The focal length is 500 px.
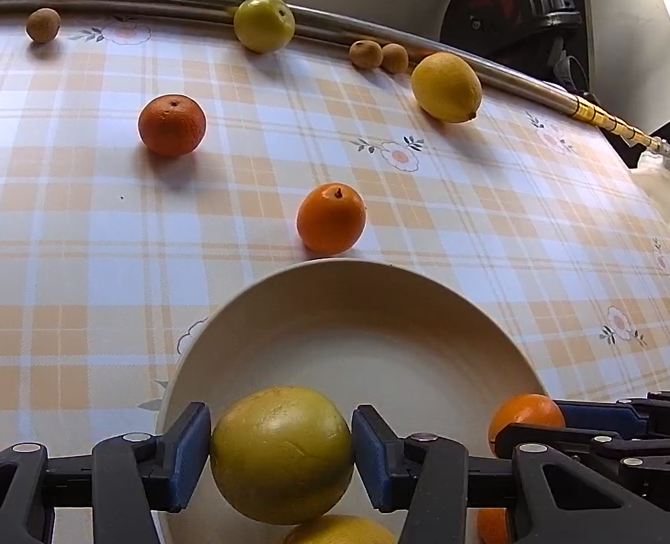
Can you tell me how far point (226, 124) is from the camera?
1.002 feet

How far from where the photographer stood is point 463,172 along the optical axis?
379 millimetres

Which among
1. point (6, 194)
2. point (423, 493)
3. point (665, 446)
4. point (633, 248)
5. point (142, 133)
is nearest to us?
point (423, 493)

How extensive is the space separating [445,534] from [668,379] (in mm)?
389

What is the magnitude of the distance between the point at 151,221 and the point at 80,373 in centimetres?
8.9

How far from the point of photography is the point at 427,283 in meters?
0.25

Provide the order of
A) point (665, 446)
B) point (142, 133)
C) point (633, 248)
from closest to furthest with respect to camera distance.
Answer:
point (665, 446)
point (142, 133)
point (633, 248)

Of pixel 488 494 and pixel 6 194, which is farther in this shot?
pixel 6 194

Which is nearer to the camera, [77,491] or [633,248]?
[77,491]

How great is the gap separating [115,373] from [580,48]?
47.52 inches

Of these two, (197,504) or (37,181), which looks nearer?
(197,504)

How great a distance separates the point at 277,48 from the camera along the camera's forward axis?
36.4 centimetres

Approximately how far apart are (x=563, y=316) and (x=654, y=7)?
4.172 feet

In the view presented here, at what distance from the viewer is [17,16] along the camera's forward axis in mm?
299

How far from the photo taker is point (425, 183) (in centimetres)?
34.9

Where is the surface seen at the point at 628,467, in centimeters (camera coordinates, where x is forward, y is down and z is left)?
(13.6, 6.2, -9.9)

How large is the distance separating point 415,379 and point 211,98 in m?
0.22

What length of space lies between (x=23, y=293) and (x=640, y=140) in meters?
0.79

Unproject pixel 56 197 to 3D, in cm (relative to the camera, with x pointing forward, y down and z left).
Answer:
(22.5, -3.9, 14.0)

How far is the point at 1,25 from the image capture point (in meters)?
0.29

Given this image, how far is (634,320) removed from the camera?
0.37m

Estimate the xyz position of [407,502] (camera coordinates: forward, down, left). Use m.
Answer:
(0.101, 0.050, -0.017)

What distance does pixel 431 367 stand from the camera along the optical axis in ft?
0.82
